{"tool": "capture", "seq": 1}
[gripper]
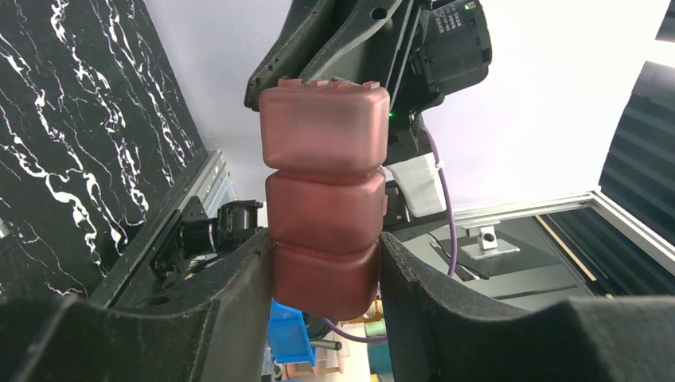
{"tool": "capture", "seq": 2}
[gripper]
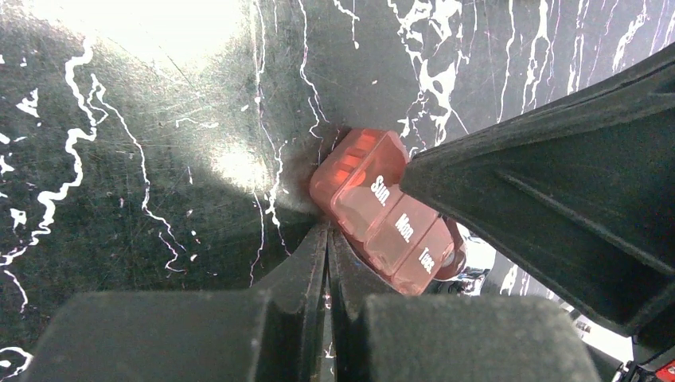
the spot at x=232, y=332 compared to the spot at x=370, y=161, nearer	The spot at x=232, y=332.
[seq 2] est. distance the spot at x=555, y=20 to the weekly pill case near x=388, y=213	19 cm.
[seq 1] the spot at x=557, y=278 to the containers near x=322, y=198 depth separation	312 cm.
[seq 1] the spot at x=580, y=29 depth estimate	69 cm.
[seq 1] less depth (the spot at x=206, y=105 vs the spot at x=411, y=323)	The spot at x=411, y=323.
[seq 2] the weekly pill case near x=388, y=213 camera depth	14 cm.
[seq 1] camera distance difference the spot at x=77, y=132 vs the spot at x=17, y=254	9 cm.
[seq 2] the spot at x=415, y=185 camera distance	13 cm.
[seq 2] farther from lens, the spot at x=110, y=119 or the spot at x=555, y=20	The spot at x=555, y=20.
